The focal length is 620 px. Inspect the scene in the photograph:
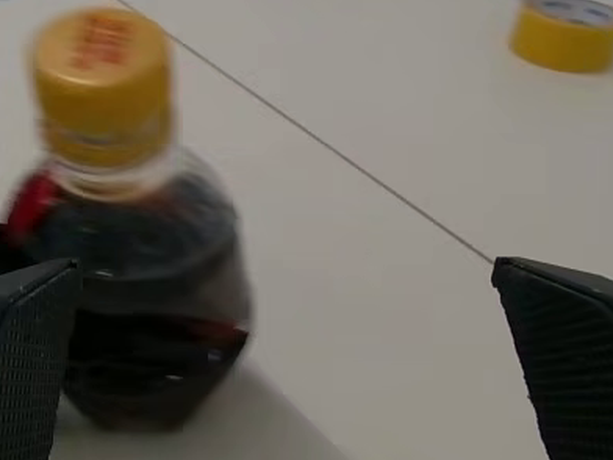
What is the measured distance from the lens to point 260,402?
231mm

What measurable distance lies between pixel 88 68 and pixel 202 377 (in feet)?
0.360

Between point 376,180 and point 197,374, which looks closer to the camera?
point 197,374

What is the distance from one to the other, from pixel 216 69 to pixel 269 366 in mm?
279

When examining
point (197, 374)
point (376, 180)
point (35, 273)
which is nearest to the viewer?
point (35, 273)

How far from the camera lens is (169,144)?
138mm

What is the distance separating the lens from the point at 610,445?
0.079 meters

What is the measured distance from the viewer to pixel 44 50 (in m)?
0.116

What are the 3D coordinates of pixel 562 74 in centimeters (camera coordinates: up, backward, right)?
(12.5, -51.8, 20.2)

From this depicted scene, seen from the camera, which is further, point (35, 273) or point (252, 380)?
point (252, 380)

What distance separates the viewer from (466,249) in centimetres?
32.2

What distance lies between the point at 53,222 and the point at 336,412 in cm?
13.5

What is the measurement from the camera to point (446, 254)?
31.8 centimetres

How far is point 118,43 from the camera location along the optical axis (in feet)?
0.397

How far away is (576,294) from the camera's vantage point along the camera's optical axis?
0.085m

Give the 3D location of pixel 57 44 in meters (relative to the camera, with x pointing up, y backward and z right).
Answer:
(0.037, -0.118, -0.050)

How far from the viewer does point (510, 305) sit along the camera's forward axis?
103 mm

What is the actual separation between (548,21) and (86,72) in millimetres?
476

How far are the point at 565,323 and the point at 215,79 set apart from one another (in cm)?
38.5

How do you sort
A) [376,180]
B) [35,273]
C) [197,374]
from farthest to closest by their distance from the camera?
[376,180], [197,374], [35,273]

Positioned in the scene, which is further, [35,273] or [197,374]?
[197,374]

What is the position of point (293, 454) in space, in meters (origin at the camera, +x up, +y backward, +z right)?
(-0.078, -0.216, -0.005)
